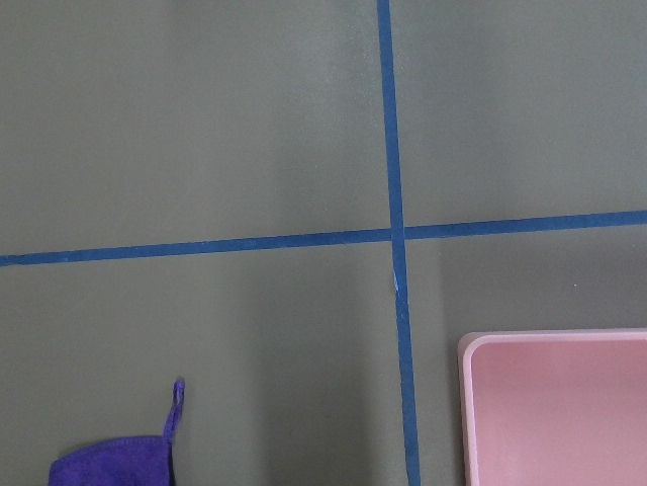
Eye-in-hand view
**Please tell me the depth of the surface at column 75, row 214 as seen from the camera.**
415 millimeters.

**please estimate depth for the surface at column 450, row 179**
The camera is 368 millimeters from the surface at column 450, row 179.

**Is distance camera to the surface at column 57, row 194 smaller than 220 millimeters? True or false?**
false

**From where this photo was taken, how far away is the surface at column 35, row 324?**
The camera is 412 millimeters from the surface at column 35, row 324.

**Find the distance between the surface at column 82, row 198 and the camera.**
That's 415 millimeters.

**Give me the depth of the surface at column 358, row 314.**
Around 370 millimeters.

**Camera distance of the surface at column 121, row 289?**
402 millimeters.

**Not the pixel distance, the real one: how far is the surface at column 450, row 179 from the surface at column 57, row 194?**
~343 millimeters

